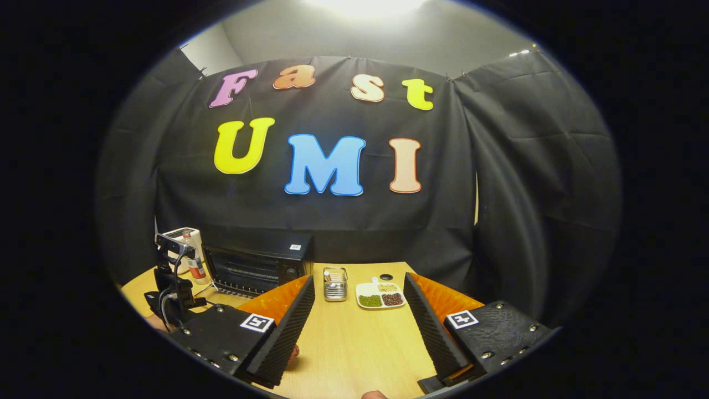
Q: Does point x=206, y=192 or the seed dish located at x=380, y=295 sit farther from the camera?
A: Point x=206, y=192
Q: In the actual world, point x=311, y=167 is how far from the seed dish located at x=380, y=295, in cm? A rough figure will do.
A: 62 cm
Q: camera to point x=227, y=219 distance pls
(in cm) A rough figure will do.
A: 69 cm
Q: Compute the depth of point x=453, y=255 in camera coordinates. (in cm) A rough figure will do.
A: 80 cm
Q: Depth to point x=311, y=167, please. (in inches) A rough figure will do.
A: 29 in
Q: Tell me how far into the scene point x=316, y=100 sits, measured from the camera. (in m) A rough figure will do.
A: 0.71 m
